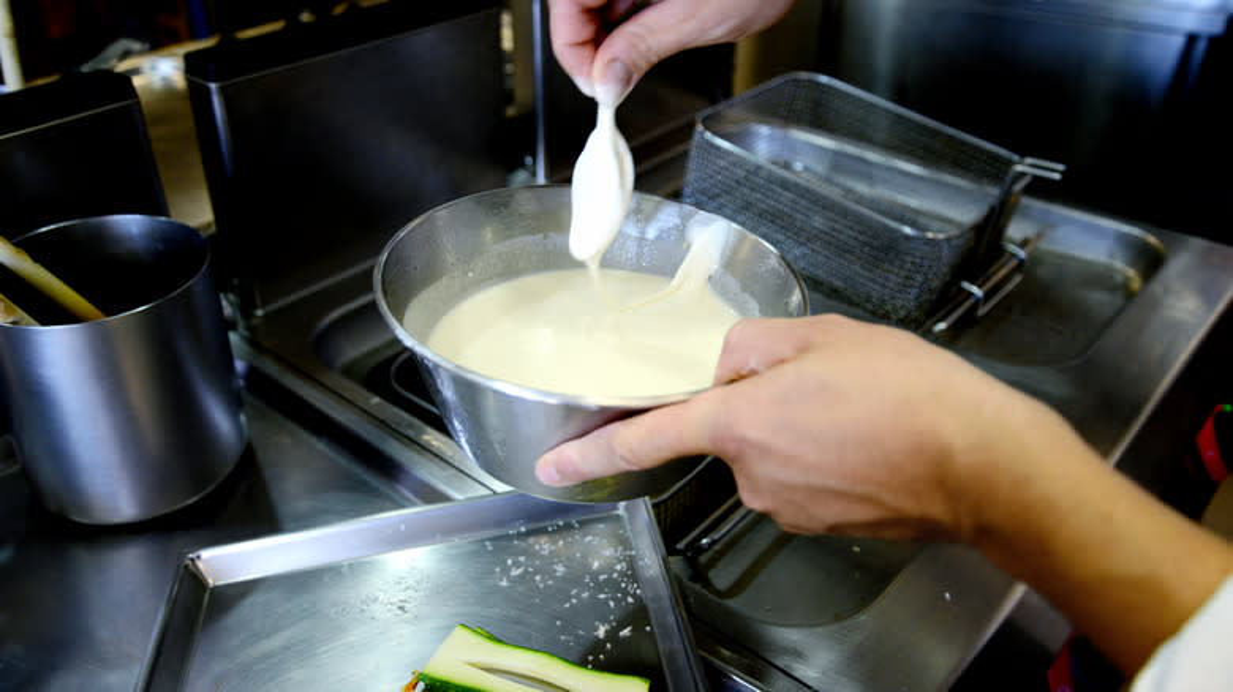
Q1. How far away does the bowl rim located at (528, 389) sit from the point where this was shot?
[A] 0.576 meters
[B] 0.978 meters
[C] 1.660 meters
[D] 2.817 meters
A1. [A]

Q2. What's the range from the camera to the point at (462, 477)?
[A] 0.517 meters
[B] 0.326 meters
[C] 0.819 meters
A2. [C]

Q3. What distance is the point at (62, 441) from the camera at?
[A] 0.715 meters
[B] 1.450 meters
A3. [A]

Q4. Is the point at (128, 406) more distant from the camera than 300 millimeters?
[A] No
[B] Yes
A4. [B]

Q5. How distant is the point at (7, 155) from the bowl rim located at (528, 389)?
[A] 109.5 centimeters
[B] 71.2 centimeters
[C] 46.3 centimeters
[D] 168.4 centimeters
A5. [C]

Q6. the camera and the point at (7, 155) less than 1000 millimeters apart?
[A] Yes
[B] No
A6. [A]

